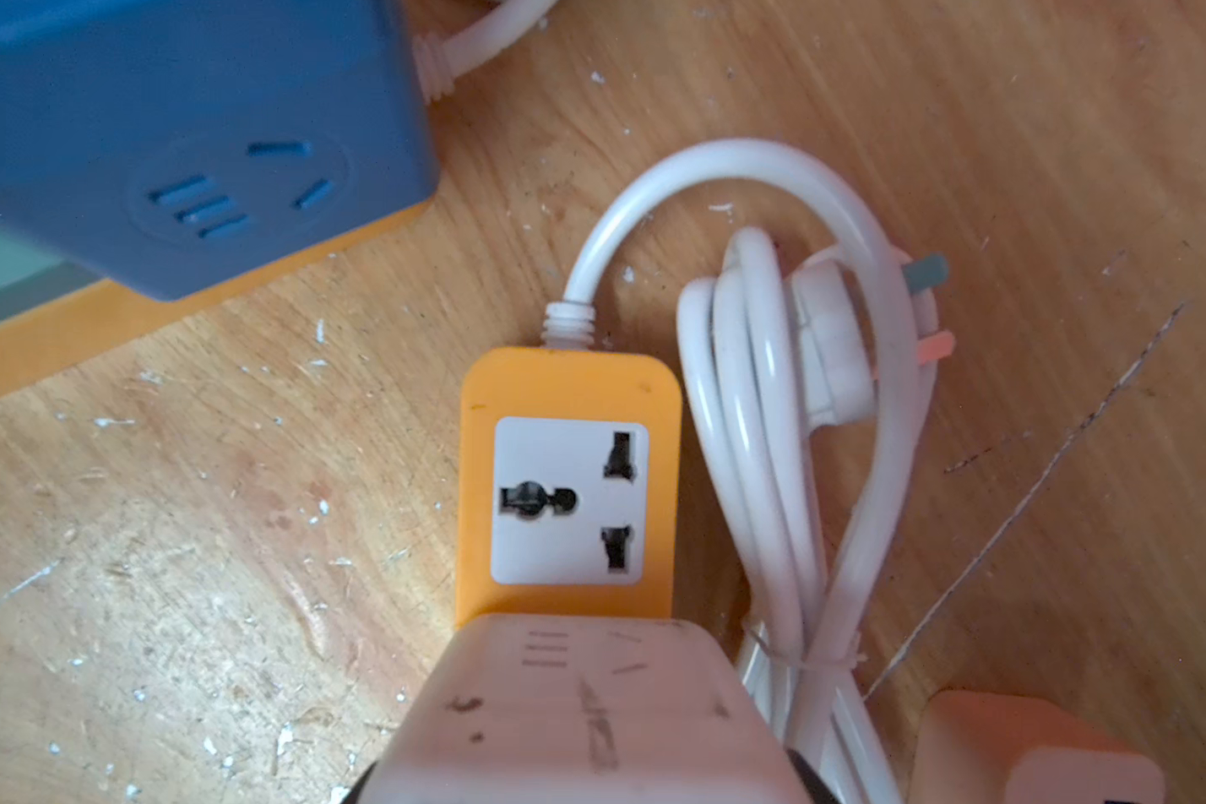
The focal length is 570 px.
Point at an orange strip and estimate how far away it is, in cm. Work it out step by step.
Location: (568, 381)
Endpoints: (459, 487), (676, 493)
Apparent size = √((676 - 459)² + (493 - 487)²) = 217 px
Physical size ≈ 4.6 cm
Distance = focal length × physical size / apparent size = 570 × 4.6 / 217 = 12.1 cm
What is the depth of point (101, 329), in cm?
13.0
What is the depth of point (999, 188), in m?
0.17
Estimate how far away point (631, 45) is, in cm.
15.0
